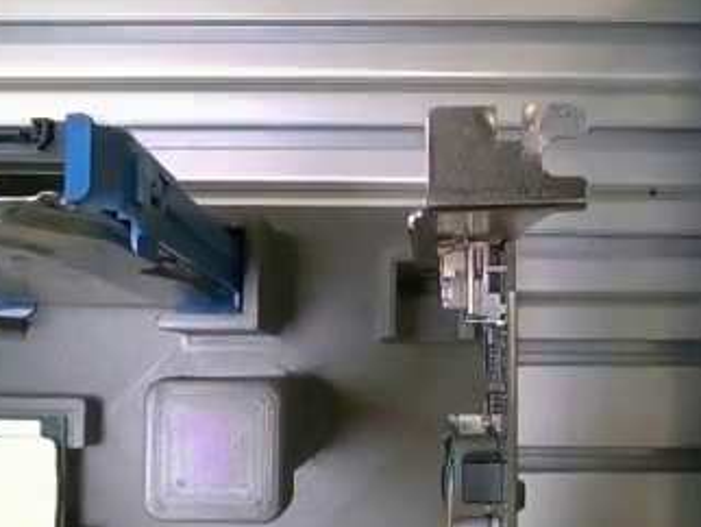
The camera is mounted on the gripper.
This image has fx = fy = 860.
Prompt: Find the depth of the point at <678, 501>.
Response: about 12.0 inches

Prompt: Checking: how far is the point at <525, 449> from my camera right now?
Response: about 12.2 inches

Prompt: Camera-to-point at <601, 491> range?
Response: about 12.1 inches

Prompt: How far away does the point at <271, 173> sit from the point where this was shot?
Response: about 13.0 inches

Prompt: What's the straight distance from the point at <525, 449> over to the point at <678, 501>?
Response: about 2.4 inches

